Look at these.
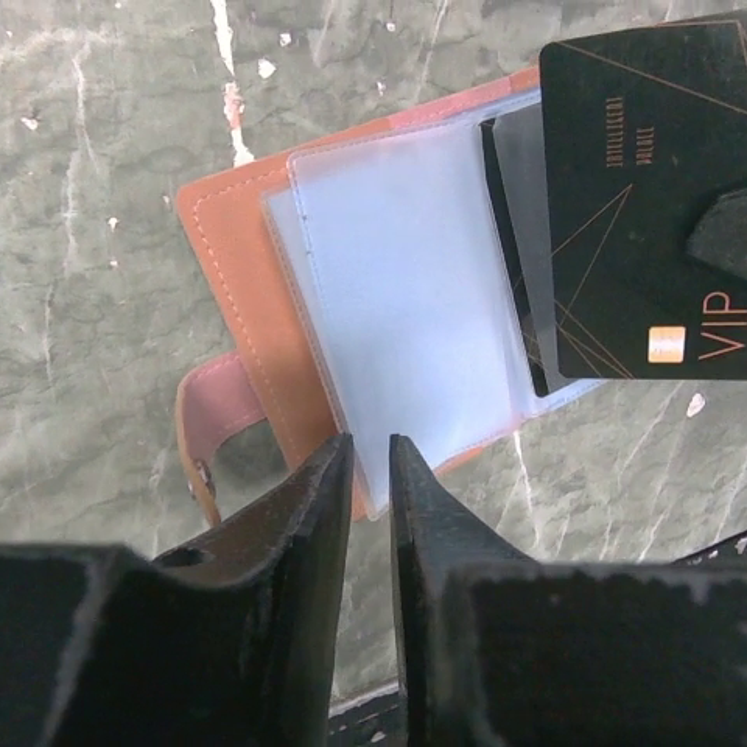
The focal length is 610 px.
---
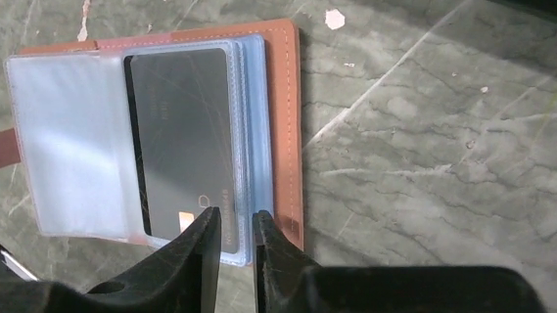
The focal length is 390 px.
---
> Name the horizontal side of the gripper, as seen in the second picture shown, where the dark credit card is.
Left.
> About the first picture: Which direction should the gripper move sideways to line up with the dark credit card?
Right.
